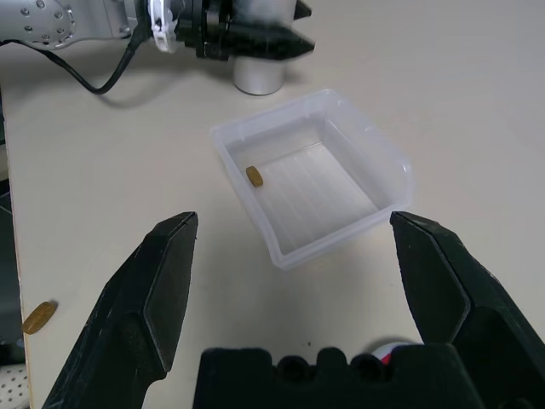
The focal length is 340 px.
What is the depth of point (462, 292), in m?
0.078
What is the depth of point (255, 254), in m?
0.225
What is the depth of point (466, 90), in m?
0.317
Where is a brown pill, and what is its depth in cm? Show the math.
Position in the image: (252, 174)
Edges: (249, 167), (259, 186)
Span in the image = √((259 − 249)² + (186 − 167)²) = 21 px
True span ≈ 1.6 cm
Depth = focal length × true span / span in the image = 340 × 1.6 / 21 = 25.9 cm
